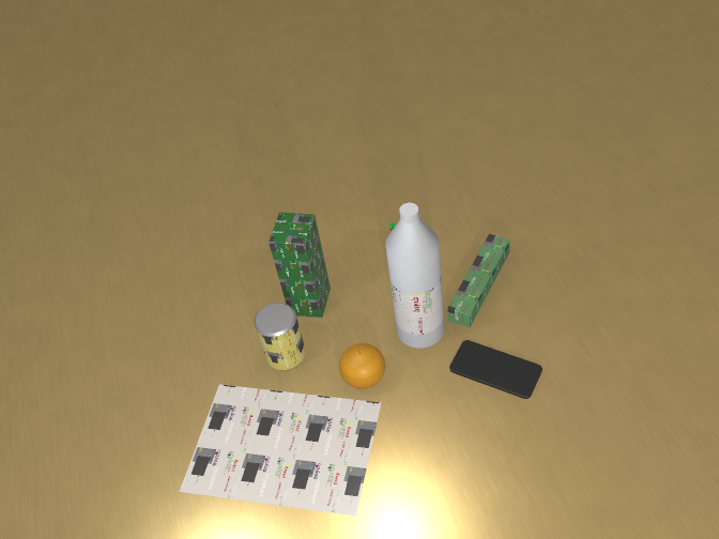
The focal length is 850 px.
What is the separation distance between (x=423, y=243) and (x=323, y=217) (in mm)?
470

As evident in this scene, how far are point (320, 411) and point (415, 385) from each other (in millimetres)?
171

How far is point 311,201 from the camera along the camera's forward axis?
1821 millimetres

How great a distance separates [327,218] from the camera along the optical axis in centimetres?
178.1

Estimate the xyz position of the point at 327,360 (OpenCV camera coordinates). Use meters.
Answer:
(-0.057, 0.166, 1.540)

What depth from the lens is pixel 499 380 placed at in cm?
146.1

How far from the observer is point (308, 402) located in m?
1.486

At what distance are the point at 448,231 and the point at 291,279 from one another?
36.7 centimetres

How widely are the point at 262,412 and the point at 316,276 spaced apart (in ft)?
0.848

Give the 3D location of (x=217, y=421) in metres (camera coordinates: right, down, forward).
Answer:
(-0.245, 0.264, 1.482)

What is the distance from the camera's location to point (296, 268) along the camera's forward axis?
1.509 m

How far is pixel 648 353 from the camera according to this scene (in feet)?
4.826

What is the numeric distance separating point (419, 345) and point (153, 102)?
1.013m

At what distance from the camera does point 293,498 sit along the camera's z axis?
1369 mm

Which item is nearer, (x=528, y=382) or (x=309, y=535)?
(x=309, y=535)

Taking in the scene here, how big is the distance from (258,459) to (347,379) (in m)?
0.198

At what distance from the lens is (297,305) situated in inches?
62.64

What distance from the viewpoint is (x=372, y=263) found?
1684mm

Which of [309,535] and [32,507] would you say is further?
[32,507]

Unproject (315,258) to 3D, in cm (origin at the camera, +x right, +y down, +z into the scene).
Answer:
(-7.9, -2.0, 152.4)
